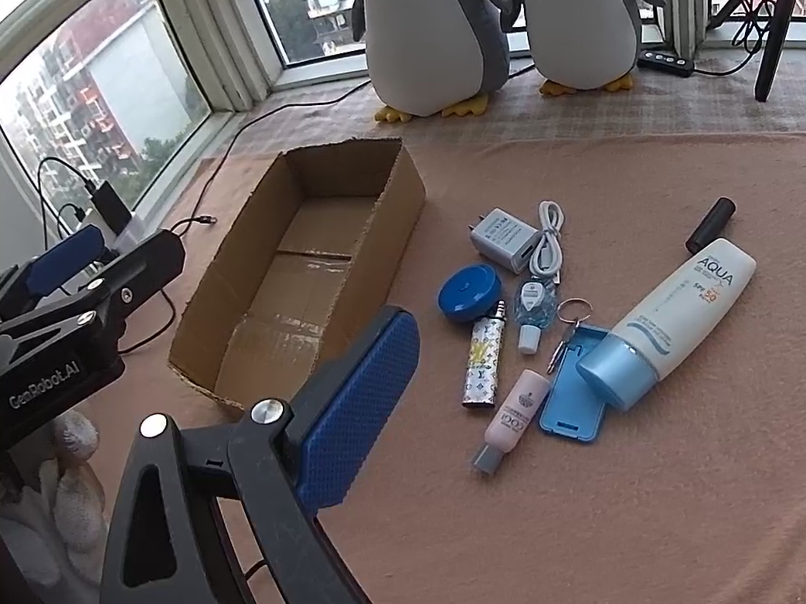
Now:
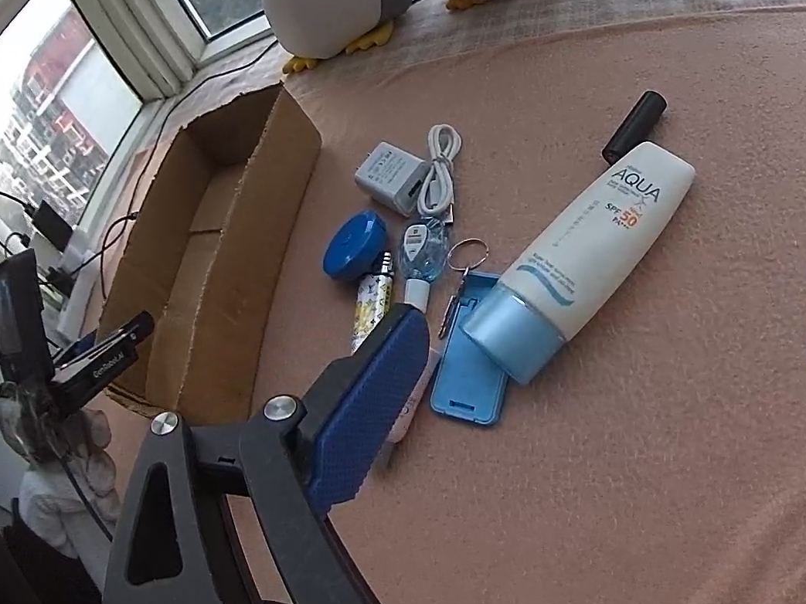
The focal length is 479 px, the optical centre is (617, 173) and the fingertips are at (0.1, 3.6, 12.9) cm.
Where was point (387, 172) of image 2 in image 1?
[503, 235]
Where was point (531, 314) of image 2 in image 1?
[638, 359]
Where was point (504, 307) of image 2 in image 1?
[616, 353]
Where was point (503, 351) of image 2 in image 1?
[614, 386]
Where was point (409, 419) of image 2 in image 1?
[517, 434]
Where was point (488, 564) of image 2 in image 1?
[575, 552]
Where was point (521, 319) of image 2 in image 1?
[629, 362]
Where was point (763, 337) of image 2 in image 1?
[798, 388]
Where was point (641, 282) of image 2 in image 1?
[712, 343]
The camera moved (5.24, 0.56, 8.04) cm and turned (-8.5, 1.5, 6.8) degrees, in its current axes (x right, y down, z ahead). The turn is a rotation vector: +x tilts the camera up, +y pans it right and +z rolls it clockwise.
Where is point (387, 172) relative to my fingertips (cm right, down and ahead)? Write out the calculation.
Same point in image 1: (503, 235)
Lens distortion: too large to triangulate
Depth by eye ~ 27.8 cm
Right of the camera ~ -14.6 cm
Down from the camera ~ -0.1 cm
From the fingertips = (right, down, depth) - fingertips = (-14.6, -0.1, 27.8) - (0.1, 3.6, 12.9) = (-14.7, -3.7, 14.9) cm
Would the fingertips close on that exact spot? no
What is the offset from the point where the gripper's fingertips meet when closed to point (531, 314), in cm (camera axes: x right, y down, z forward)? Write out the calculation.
Same point in image 1: (638, 359)
Lens distortion: small
Corrected for the turn = (638, 359) rotated by (8.5, -1.5, -6.8) degrees = (642, 278)
Disparity in x = 642 - 531 = 111 px
Pixels from centre = 642 - 617 = 25 px
Depth = (focal length * move right - pixels from centre * move ahead) / disparity = (479 * 5.24 - 25 * 8.04) / 111 = (2509.96 - 201) / 111 = 2308.96 / 111 = 20.8 cm
Right of the camera ~ -3.9 cm
Down from the camera ~ 6.4 cm
From the fingertips = (right, down, depth) - fingertips = (-3.9, 6.4, 20.8) - (0.1, 3.6, 12.9) = (-4.0, 2.8, 7.9) cm
Would the fingertips close on that exact spot? no
